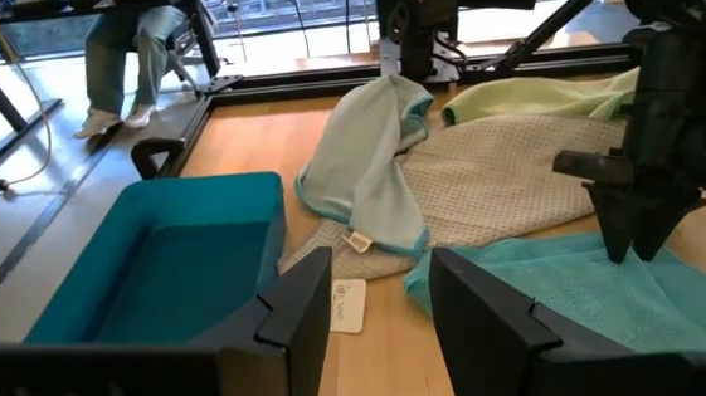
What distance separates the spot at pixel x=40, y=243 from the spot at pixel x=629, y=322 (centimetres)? 220.6 centimetres
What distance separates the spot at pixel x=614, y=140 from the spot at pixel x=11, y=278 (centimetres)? 214.0 centimetres
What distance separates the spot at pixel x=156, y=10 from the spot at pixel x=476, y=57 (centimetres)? 209.3 centimetres
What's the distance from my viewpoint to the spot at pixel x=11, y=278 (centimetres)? 166.6 centimetres
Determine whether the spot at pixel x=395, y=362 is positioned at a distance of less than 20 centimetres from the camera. no
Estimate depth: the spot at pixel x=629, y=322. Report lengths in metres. 0.353 metres
